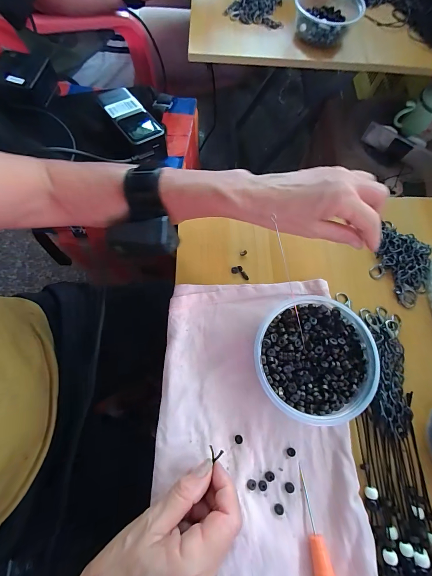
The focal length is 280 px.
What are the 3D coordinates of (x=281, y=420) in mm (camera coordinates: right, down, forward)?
(64, 129, 271)

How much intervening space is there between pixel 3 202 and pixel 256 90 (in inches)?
36.77

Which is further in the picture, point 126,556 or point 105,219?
point 105,219

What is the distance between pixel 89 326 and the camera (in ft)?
1.407

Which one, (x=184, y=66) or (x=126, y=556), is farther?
(x=184, y=66)

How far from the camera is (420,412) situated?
0.895 ft

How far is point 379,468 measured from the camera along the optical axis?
0.844 ft

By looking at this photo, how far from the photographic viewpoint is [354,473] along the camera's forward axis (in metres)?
0.251

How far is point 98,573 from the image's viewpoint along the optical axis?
0.641ft

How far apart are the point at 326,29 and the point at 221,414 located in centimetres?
59.7

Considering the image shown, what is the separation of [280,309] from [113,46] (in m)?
0.697

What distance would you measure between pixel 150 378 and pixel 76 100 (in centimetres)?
49.4

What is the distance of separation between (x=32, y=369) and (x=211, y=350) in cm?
22.8

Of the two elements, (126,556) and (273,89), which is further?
(273,89)

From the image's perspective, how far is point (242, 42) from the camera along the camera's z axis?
18.43 inches

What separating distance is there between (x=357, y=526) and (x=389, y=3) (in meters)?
0.812

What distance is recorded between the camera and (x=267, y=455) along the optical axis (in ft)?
0.855

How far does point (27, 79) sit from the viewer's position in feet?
1.378

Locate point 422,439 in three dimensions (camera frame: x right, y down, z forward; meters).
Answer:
(0.199, 0.146, 0.264)

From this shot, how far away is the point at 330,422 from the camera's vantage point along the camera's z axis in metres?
0.232

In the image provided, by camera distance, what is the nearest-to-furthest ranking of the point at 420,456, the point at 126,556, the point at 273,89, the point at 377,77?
the point at 126,556
the point at 420,456
the point at 377,77
the point at 273,89

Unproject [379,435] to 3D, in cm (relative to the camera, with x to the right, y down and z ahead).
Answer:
(15.8, 14.1, 26.5)

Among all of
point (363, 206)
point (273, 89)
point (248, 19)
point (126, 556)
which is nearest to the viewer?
point (126, 556)
